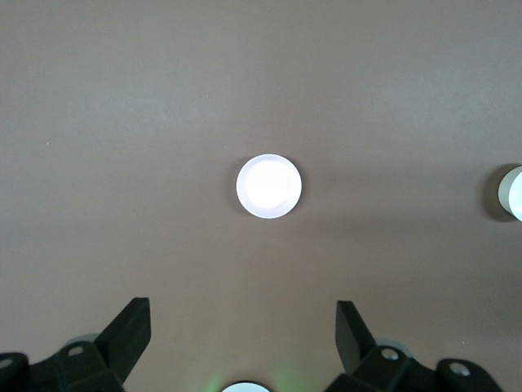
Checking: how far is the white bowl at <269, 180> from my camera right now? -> about 62.3 cm
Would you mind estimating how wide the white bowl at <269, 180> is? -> about 12.2 cm
